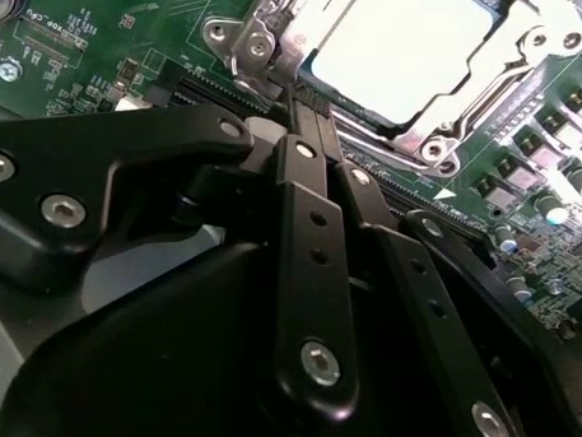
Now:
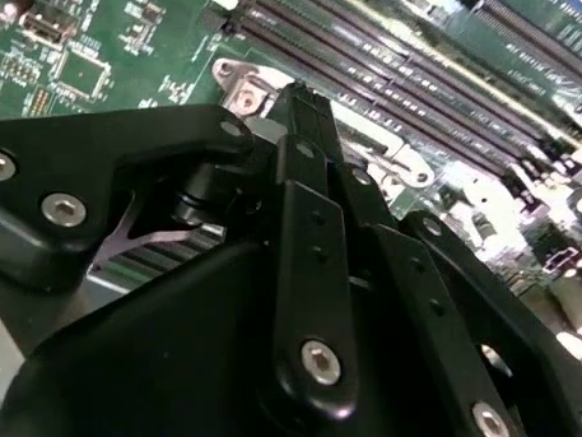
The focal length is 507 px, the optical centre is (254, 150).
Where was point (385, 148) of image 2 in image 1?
out of view
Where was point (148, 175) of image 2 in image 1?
on the gripper
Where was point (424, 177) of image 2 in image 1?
[575, 40]
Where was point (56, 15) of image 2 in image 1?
out of view
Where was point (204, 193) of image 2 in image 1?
moved
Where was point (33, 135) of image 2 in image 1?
on the gripper
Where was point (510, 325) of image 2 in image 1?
on the gripper
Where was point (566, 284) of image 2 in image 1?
out of view
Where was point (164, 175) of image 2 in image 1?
on the gripper
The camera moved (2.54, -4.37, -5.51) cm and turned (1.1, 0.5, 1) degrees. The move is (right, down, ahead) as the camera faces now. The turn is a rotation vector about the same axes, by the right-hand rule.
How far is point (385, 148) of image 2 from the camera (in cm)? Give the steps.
In image 1: out of view, so can't triangulate
Depth ≈ 20.1 cm
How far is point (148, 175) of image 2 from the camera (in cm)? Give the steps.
In image 1: it moves with the camera, so can't triangulate
Depth ≈ 9.9 cm
